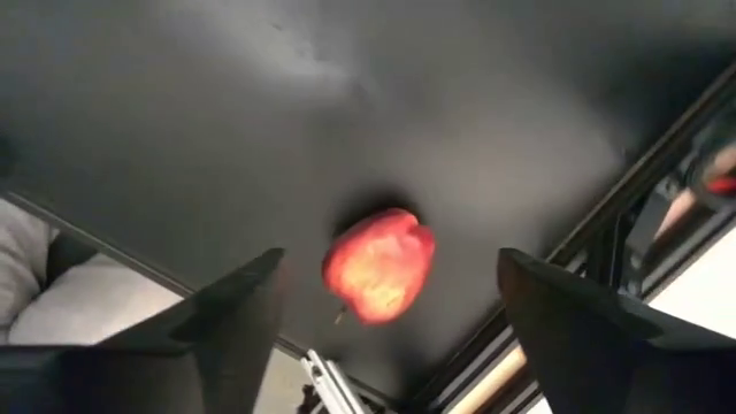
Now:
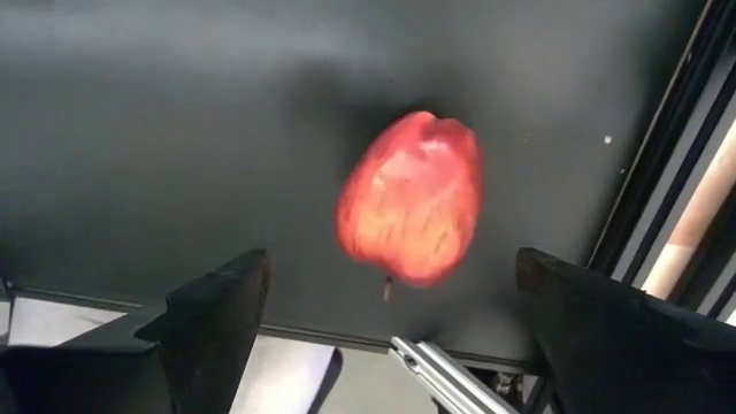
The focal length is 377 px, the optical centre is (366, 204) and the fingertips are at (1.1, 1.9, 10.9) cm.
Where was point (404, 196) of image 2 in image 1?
[383, 265]
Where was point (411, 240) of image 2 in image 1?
[376, 294]
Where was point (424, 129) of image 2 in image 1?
[410, 228]
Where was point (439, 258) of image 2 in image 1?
[387, 310]
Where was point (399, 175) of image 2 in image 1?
[385, 251]
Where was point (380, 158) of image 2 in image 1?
[375, 235]
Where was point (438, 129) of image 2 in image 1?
[417, 231]
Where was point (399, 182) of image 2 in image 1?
[383, 255]
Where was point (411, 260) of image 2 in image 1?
[369, 305]
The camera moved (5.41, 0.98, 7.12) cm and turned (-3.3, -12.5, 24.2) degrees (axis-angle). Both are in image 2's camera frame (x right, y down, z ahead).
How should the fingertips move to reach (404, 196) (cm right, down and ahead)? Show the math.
Match in image 1: (383, 265)
Lens distortion: small
With the camera's turn undone = (383, 265) rotated by (3.3, 12.5, -24.2) degrees = (485, 215)
Parallax in x = 485 - 404 = 81 px
Pixels from centre = 485 - 366 = 119 px
Depth = (focal length * move right - pixels from centre * move ahead) / parallax = (377 * 5.41 - 119 * 7.12) / 81 = (2039.57 - 847.28) / 81 = 1192.29 / 81 = 14.7 cm
Right of the camera = (x - centre x) * depth / focal length = (404 - 366) * 14.7 / 377 = 1.5 cm
Down from the camera = (y - centre y) * depth / focal length = (196 - 204) * 14.7 / 377 = -0.3 cm
From the fingertips = (right, down, depth) - fingertips = (1.5, -0.3, 14.7) - (1.1, 1.9, 10.9) = (0.4, -2.2, 3.8) cm
Between the fingers? no
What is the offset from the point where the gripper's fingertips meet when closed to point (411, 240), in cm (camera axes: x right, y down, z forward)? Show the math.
Match in image 1: (376, 294)
Lens distortion: small
With the camera's turn undone = (376, 294) rotated by (3.3, 12.5, -24.2) degrees = (490, 245)
Parallax in x = 490 - 411 = 79 px
Pixels from centre = 490 - 366 = 124 px
Depth = (focal length * move right - pixels from centre * move ahead) / parallax = (377 * 5.41 - 124 * 7.12) / 79 = (2039.57 - 882.88) / 79 = 1156.69 / 79 = 14.6 cm
Right of the camera = (x - centre x) * depth / focal length = (411 - 366) * 14.6 / 377 = 1.7 cm
Down from the camera = (y - centre y) * depth / focal length = (240 - 204) * 14.6 / 377 = 1.4 cm
From the fingertips = (right, down, depth) - fingertips = (1.7, 1.4, 14.6) - (1.1, 1.9, 10.9) = (0.6, -0.5, 3.7) cm
Between the fingers? no
